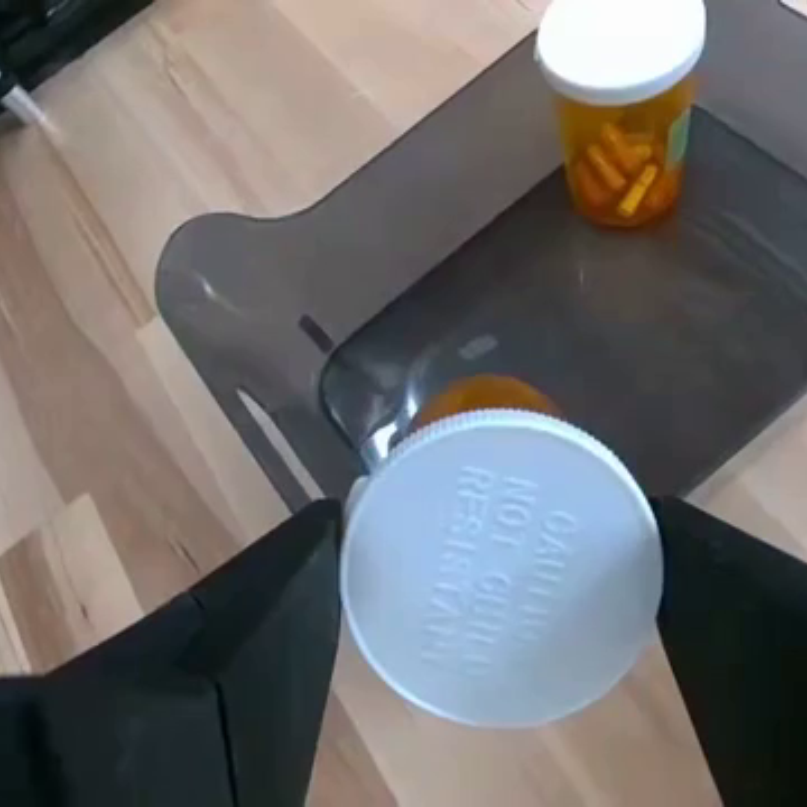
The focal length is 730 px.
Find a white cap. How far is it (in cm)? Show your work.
Location: (503, 536)
Endpoints: (502, 411), (502, 725)
Span in the image = 725 − 411 = 314 px
Real span ≈ 4.4 cm
Depth = focal length × real span / span in the image = 730 × 4.4 / 314 = 10.2 cm
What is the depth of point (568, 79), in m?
0.199
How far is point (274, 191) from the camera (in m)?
0.302
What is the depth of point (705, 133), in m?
0.257
